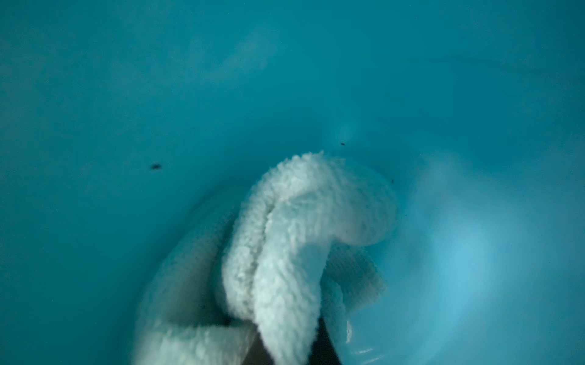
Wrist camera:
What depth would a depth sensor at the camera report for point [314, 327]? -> 6.6 cm.
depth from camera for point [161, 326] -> 7.5 cm.
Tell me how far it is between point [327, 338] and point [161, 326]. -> 6.0 cm.
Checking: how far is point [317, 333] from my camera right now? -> 6.5 cm.
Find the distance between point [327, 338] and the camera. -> 6.5 cm.
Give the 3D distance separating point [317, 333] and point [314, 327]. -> 0.2 cm.
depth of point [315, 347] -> 6.2 cm.
